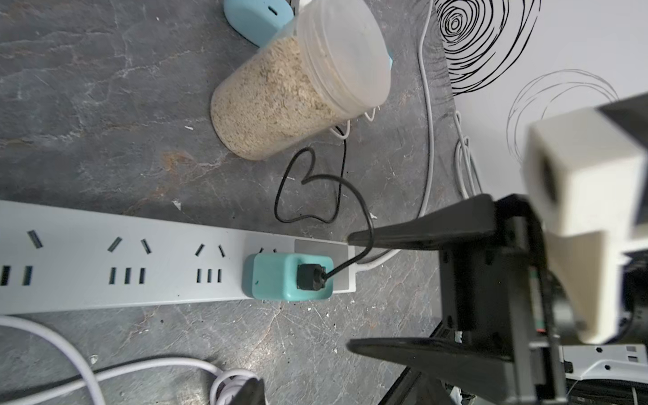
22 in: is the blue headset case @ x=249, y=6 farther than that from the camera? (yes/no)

No

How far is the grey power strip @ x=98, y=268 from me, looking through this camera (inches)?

5.9 in

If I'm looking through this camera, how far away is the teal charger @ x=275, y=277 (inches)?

6.9 in

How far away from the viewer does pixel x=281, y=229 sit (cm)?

26.9 cm

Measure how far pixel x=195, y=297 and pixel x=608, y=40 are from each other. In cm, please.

76.7 cm

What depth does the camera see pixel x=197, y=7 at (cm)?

24.5 cm

